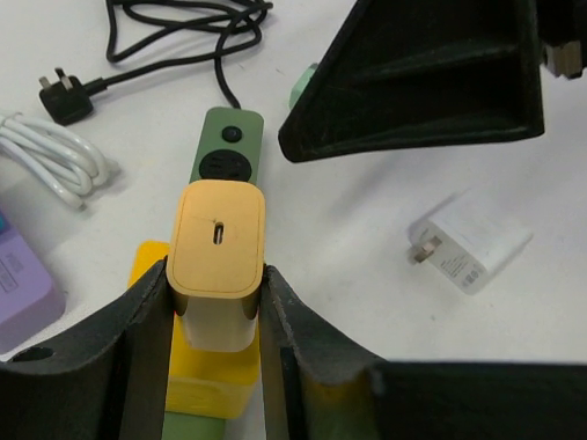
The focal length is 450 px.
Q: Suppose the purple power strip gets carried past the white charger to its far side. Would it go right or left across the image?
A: right
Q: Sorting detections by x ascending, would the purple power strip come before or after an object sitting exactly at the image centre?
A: before
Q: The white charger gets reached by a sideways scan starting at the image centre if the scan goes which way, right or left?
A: right
